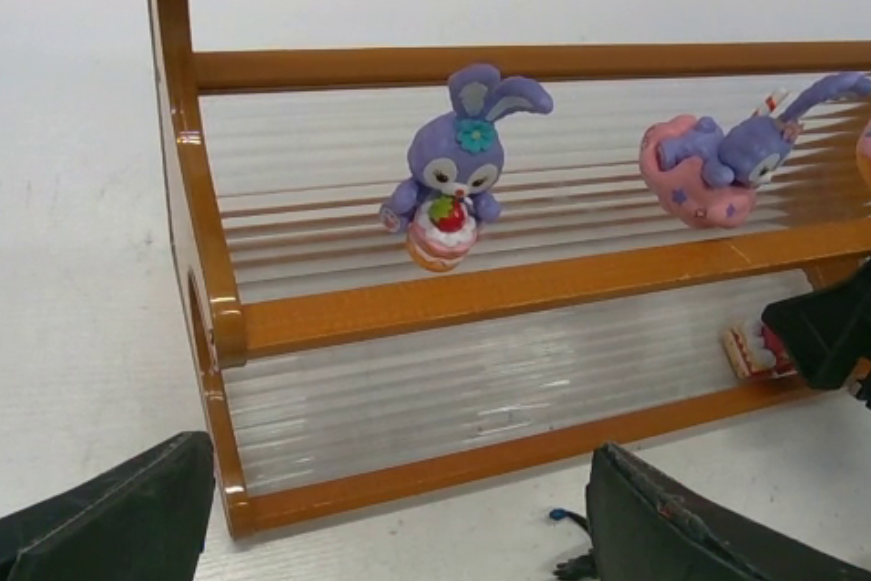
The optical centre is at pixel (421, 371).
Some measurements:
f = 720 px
Find the displacement vector from the gripper fingertips to the purple long-eared toy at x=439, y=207, in metres, with components along the camera axes, x right, y down, z forward. (0.012, -0.079, 0.123)
